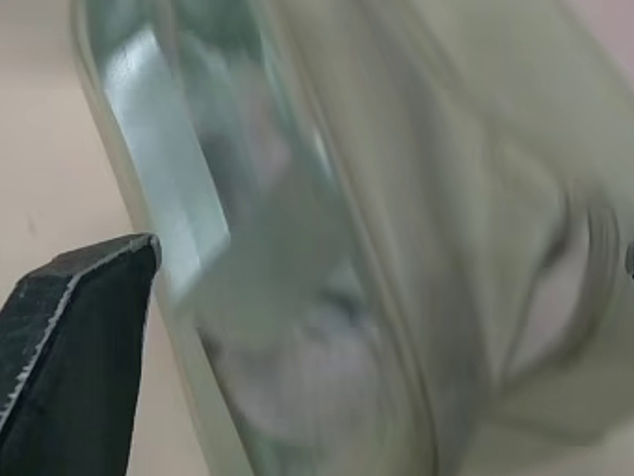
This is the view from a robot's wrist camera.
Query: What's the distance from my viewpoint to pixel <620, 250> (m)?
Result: 0.121m
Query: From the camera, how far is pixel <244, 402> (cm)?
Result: 20.7cm
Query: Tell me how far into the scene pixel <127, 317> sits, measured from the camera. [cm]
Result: 9.2cm
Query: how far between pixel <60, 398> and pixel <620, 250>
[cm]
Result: 9.1cm
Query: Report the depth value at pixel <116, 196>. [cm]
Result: 28.6cm
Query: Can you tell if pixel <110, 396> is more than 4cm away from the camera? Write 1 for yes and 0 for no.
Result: 1
